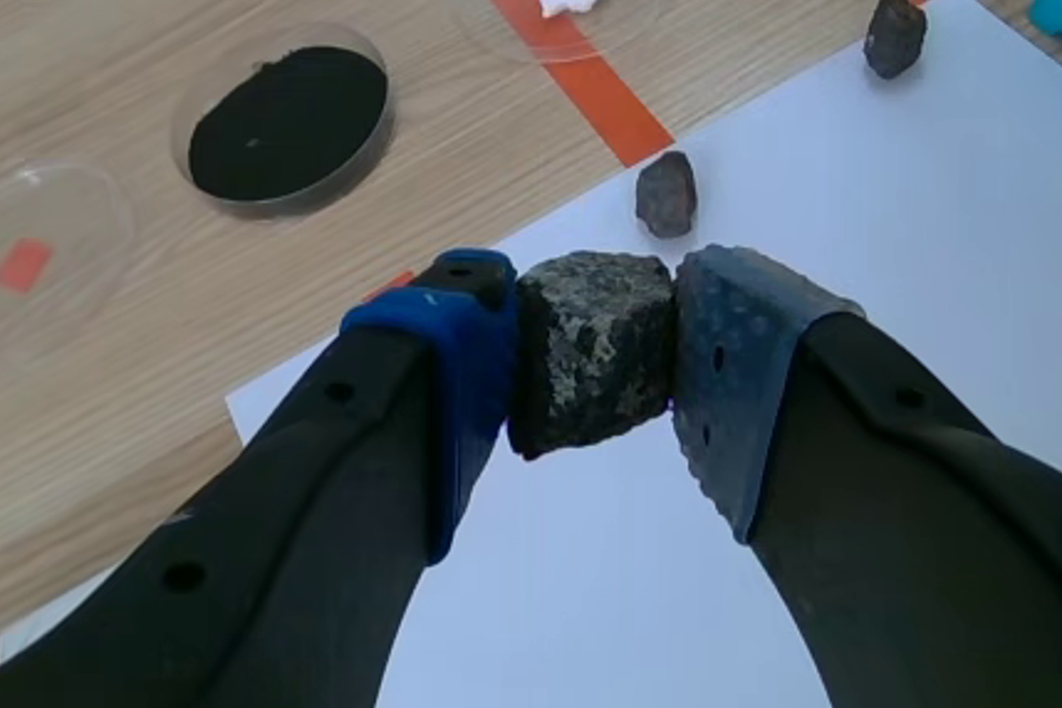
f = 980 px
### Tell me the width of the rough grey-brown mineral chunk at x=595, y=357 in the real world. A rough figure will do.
2 cm

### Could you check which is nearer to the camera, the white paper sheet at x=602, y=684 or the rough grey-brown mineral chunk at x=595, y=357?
the rough grey-brown mineral chunk

